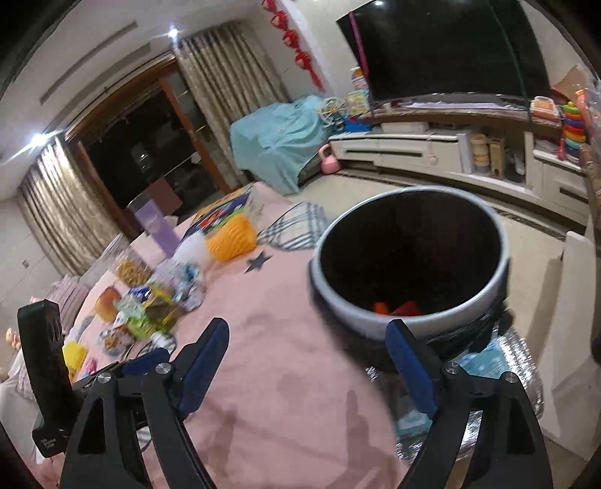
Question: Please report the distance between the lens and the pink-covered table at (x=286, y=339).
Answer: Looks like 21.2cm.

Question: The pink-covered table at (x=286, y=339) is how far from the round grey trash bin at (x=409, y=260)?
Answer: About 21.4cm, straight-line.

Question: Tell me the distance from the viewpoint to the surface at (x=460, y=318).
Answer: It's roughly 13.1cm from the lens.

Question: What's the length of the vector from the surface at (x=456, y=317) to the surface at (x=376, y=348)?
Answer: roughly 6.4cm

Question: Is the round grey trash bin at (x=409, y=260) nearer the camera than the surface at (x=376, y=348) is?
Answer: no

